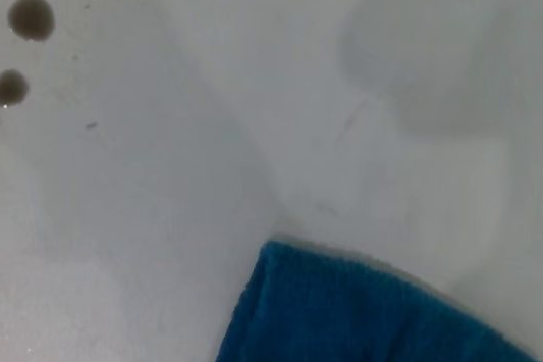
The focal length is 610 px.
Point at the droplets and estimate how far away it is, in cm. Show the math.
Location: (30, 17)
Endpoints: (16, 2), (49, 35)
Size in the image = sqrt((49 - 16)^2 + (35 - 2)^2) = 47 px
Real size: about 1.5 cm
Depth = focal length * real size / size in the image = 610 * 1.5 / 47 = 19.5 cm
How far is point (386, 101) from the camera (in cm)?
20.2
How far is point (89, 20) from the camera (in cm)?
19.9
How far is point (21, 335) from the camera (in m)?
0.189
